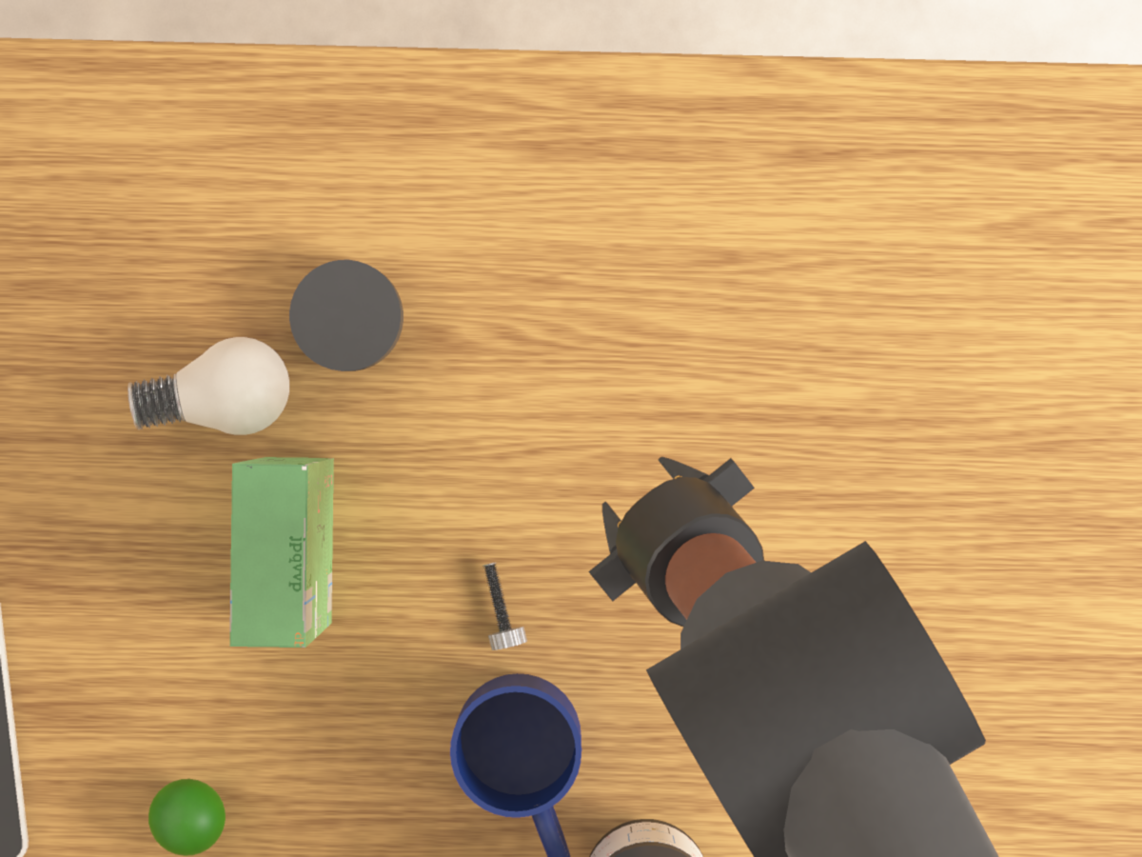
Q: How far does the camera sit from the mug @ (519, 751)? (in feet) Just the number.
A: 5.7
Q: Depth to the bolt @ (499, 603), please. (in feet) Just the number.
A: 5.7
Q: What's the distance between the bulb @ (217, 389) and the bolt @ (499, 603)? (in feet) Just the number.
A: 0.6
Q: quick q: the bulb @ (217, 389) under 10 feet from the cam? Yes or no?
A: Yes.
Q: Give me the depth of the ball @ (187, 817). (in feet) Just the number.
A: 5.6
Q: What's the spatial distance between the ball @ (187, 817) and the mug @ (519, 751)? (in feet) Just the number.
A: 0.6
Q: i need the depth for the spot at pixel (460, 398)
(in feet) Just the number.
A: 5.7
